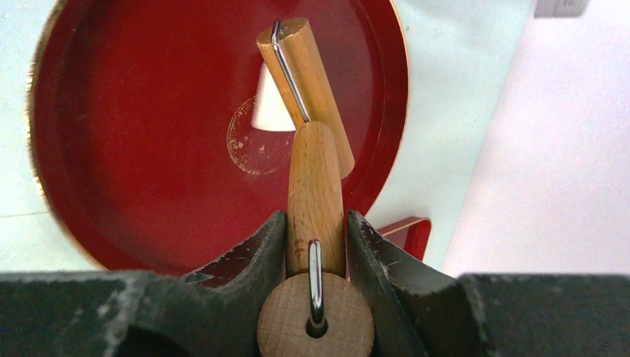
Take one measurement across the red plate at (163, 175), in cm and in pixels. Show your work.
True span: about 29.8 cm
Edge pixels: (31, 137), (400, 137)
Span in pixels = 400 - 31 = 369 px
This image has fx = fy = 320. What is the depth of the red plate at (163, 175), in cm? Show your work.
Distance from the camera = focal length * true span / span in pixels = 320 * 29.8 / 369 = 25.8 cm
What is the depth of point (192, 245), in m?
0.27
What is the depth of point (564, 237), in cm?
44.4
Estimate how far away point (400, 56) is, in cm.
30.1
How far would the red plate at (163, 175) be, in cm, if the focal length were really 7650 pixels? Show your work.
Distance from the camera = focal length * true span / span in pixels = 7650 * 29.8 / 369 = 617.8 cm
